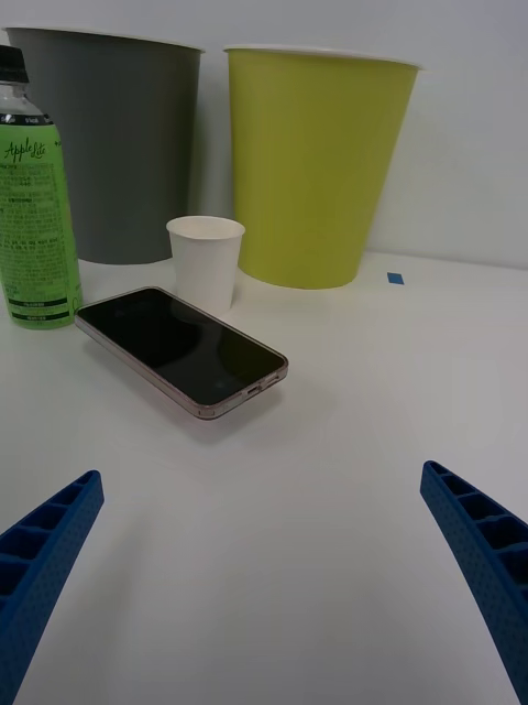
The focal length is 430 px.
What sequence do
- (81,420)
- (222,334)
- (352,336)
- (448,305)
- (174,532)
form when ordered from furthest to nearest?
(448,305) > (352,336) > (222,334) > (81,420) > (174,532)

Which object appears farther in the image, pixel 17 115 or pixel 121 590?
pixel 17 115

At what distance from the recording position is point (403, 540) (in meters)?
0.23

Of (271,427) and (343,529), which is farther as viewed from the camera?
(271,427)

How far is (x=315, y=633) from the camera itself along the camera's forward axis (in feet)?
0.60

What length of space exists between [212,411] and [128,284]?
28.2cm

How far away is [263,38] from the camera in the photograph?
522 millimetres

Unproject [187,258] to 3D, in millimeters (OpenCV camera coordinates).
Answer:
(-67, -85, 384)

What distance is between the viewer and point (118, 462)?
0.26 meters

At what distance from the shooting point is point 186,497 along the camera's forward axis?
9.43 inches

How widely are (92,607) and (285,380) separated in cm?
20.3

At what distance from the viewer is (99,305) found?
34.2 centimetres

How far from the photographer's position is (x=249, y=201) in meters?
0.47

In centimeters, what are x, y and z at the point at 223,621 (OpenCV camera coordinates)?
(-1.7, 11.6, 18.5)

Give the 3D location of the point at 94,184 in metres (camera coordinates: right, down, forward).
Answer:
(-0.182, -0.183, 0.464)

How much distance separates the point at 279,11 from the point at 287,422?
1.633 ft

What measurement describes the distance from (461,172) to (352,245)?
0.727 feet

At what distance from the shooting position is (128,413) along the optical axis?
0.966ft

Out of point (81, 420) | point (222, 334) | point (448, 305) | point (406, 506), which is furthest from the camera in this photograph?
point (448, 305)

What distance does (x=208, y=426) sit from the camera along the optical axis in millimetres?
290

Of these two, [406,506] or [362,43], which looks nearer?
[406,506]

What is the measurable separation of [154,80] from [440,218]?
1.367ft

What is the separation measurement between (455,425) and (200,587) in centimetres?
21.2
